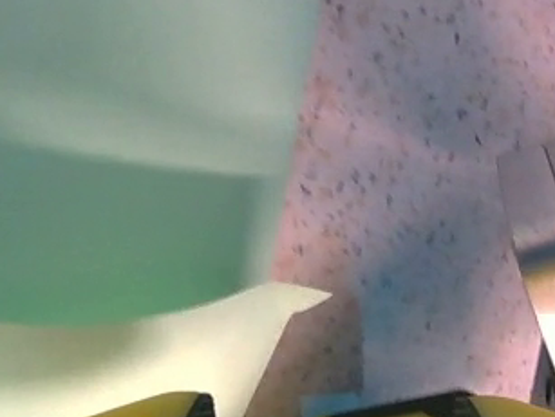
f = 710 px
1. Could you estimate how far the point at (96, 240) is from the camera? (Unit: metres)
It's about 0.125 metres away.
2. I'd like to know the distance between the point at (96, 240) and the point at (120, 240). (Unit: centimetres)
Roughly 0.4 centimetres in a straight line.
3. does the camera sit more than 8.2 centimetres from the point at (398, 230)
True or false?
True.
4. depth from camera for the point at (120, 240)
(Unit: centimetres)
It's about 12.8 centimetres away.
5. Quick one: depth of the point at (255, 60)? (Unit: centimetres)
It's roughly 13.5 centimetres from the lens.
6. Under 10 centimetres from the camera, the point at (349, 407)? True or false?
False.
